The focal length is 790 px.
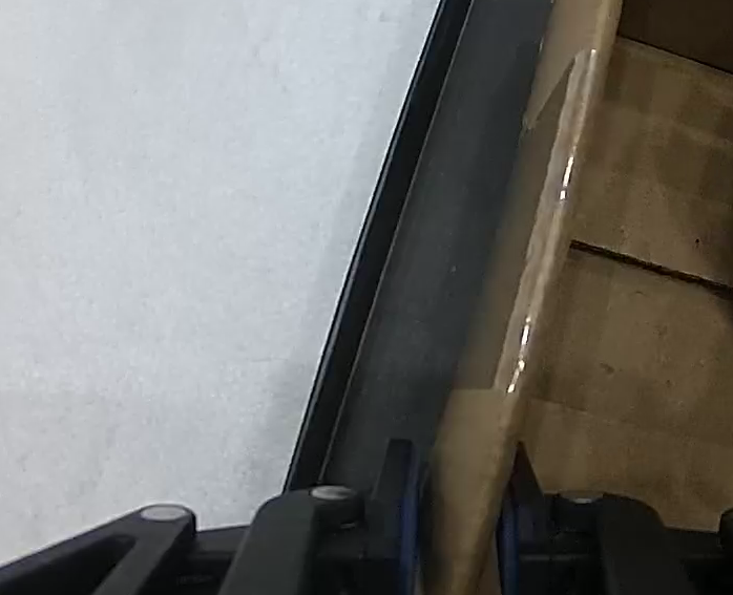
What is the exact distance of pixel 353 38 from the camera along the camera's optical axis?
222mm

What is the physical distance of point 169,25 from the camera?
226 mm

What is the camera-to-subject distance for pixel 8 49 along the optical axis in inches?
8.94

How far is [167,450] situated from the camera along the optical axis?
0.196m

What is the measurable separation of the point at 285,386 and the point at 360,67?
9.4 centimetres

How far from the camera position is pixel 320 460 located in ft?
0.621

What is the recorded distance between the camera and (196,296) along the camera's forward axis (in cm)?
20.5

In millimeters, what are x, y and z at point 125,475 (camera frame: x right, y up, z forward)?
(-64, -47, 194)

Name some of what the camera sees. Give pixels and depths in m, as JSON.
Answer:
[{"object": "white tabletop", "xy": [49, 47], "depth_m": 0.226}, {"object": "open cardboard box", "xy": [732, 247], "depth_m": 0.197}, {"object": "shallow black tray", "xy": [427, 184], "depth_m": 0.208}]

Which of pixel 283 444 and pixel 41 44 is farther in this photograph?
pixel 41 44

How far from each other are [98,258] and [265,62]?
7.5cm

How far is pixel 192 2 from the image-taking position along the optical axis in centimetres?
22.8

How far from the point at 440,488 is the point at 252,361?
0.082 metres

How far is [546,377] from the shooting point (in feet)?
0.637

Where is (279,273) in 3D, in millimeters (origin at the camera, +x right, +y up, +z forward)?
(-23, 6, 206)

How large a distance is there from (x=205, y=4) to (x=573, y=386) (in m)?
0.158

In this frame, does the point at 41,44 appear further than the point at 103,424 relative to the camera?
Yes
